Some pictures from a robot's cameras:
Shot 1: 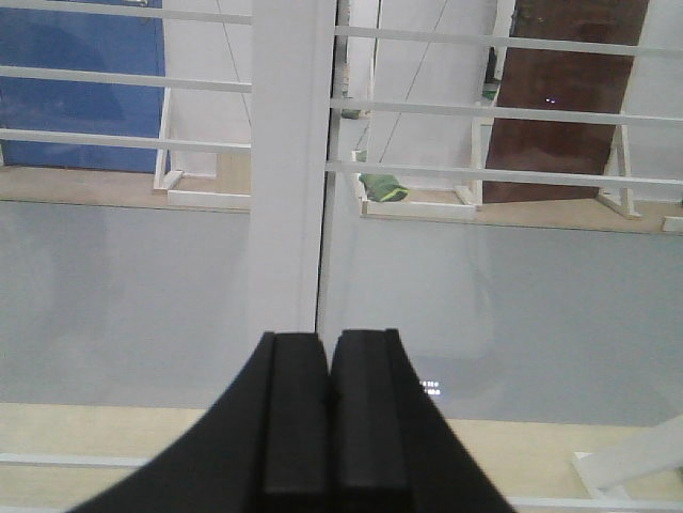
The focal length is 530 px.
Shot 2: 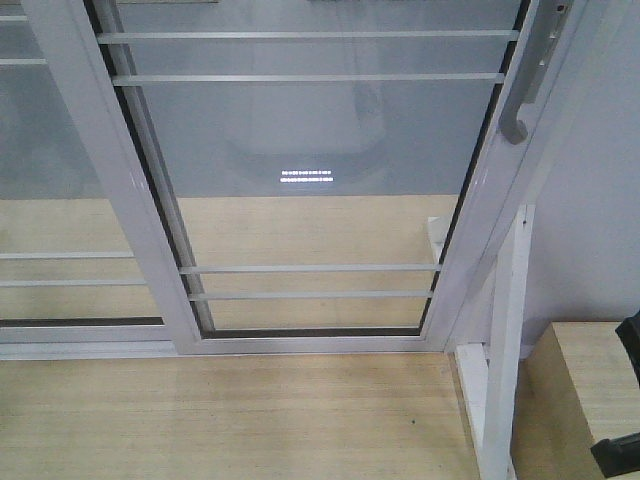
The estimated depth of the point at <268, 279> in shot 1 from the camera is 56 centimetres.
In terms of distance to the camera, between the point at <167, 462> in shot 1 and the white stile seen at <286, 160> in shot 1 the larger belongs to the white stile seen at <286, 160> in shot 1.
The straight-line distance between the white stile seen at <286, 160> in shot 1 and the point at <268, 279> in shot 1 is 13 centimetres.
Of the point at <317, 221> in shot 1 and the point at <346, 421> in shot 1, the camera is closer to the point at <346, 421> in shot 1.
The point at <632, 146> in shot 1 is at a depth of 54 centimetres.
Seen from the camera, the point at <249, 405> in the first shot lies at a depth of 9 centimetres.
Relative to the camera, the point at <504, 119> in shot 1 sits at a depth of 55 centimetres.
